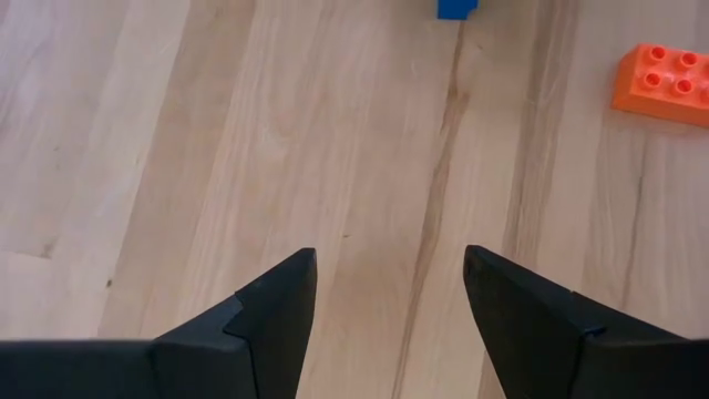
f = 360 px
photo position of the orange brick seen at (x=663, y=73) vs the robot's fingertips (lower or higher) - Higher.
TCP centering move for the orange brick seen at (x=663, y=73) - Right: 15.8 centimeters and up: 5.6 centimeters.
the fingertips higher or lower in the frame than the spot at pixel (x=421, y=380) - Higher.
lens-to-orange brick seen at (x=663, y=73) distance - 19.6 centimeters.
